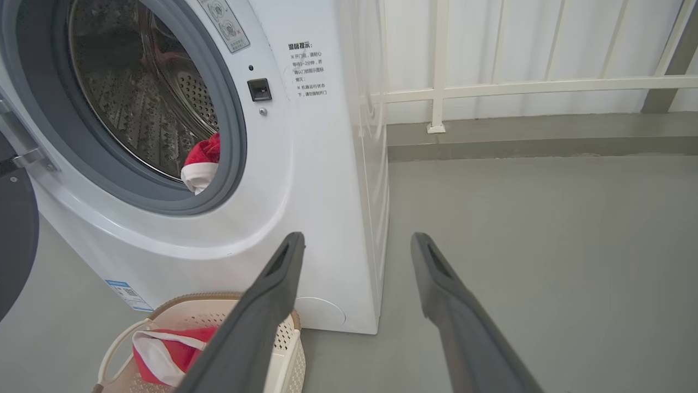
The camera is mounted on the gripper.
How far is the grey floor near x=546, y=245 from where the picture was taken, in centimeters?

I'd estimate 67 cm.

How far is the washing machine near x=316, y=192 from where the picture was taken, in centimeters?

I'd estimate 34 cm.

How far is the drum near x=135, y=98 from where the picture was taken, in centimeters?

I'd estimate 63 cm.

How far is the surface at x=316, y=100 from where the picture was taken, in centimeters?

I'd estimate 28 cm.

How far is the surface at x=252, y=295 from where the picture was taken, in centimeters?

I'd estimate 7 cm.

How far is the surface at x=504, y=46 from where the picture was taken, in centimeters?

I'd estimate 106 cm.

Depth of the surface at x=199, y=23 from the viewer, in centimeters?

28 cm or so.

